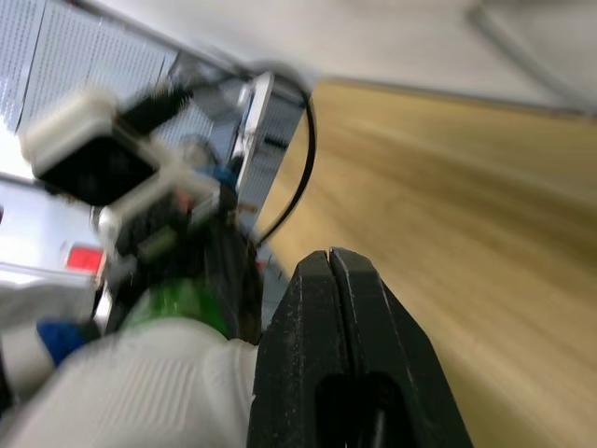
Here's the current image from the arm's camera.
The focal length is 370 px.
Say which is nearer to the lens: the point at column 530, row 321 or the point at column 381, row 288.

That would be the point at column 381, row 288.

Can you see whether the point at column 231, row 286 or the point at column 447, row 308 is farther from the camera?

the point at column 447, row 308

Q: distance between the point at column 447, row 308 and the point at column 490, row 228? A rough figure will do.

Around 0.08 m, point to point.

